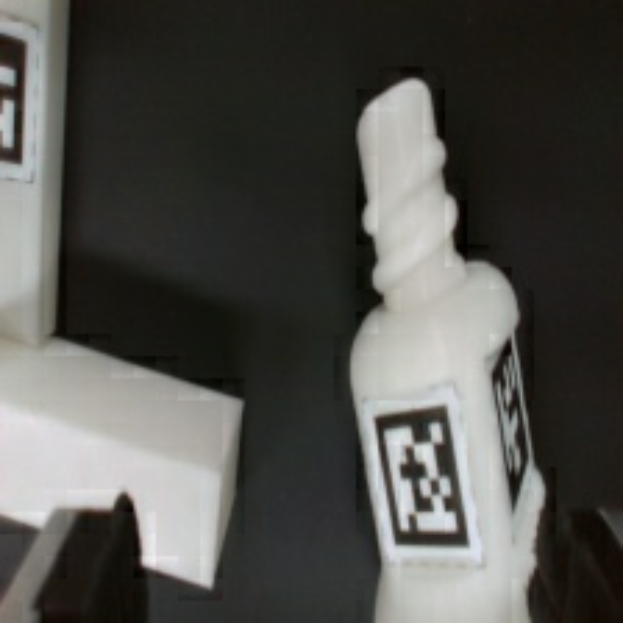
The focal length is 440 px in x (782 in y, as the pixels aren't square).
Length of the straight line joining pixel <271, 538> and pixel <73, 354> in cm? No need to be exact.
=> About 7cm, straight-line.
In this picture, how far from the camera is pixel <588, 337> in cm? No need to be exact.
=> Around 14cm.
depth of pixel <365, 168>
(Unit: cm) No need to be exact.
=> About 12cm.
what depth is pixel <271, 538> at
(Unit: cm) No need to be exact.
=> Roughly 16cm from the viewpoint.
